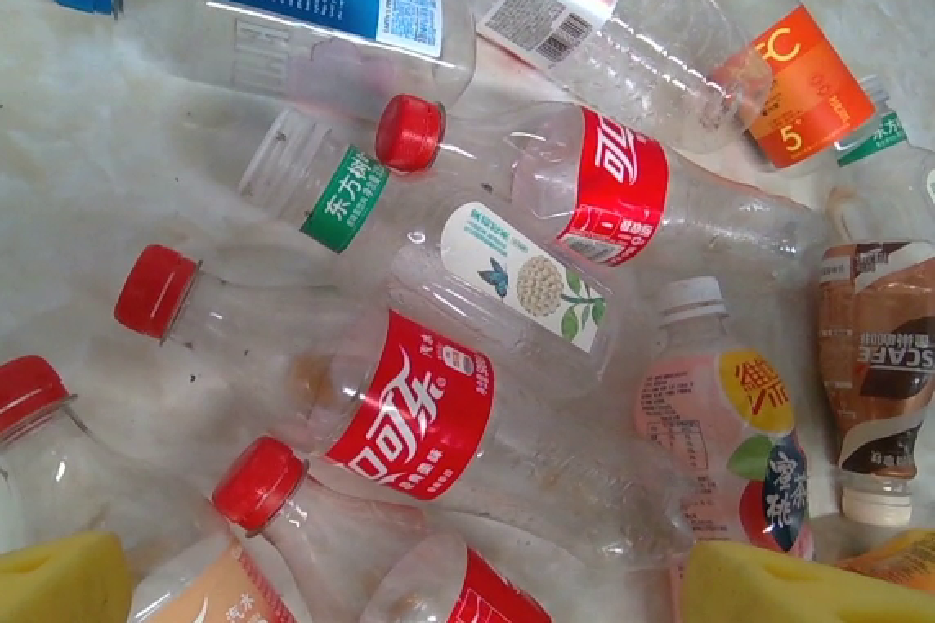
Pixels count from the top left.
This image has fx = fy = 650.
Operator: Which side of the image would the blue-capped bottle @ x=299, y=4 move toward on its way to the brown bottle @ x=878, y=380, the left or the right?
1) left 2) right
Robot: 2) right
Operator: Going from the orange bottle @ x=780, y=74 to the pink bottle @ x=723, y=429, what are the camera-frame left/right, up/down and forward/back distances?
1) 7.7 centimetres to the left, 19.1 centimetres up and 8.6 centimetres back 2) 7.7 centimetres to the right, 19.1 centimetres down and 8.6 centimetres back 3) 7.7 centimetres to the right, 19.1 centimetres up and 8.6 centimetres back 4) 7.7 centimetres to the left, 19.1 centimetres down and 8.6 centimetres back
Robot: 4) 7.7 centimetres to the left, 19.1 centimetres down and 8.6 centimetres back
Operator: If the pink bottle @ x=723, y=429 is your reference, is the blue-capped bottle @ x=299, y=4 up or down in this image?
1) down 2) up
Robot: 2) up
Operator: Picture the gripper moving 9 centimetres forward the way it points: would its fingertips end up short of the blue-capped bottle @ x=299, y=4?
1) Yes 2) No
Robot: 1) Yes
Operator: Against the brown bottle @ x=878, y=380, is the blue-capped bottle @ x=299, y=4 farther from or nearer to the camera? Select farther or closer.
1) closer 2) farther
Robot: 1) closer
